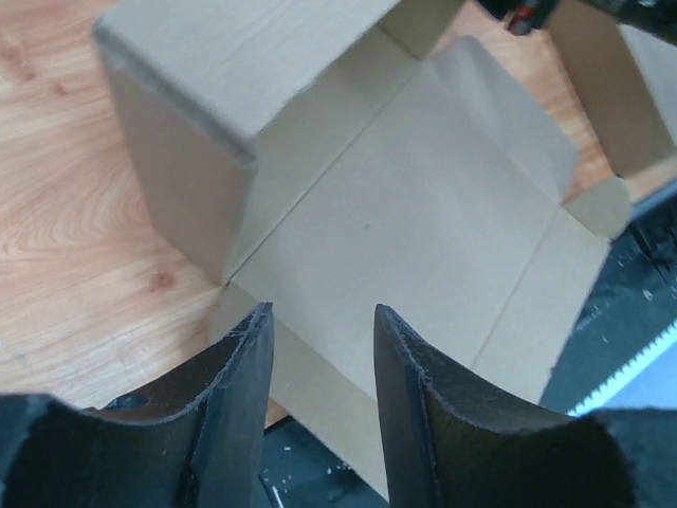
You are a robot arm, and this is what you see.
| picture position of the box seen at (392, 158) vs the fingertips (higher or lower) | higher |
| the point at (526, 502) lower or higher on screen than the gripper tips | lower |
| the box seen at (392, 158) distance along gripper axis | 0.216 m |
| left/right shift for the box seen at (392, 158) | 0.053 m right |
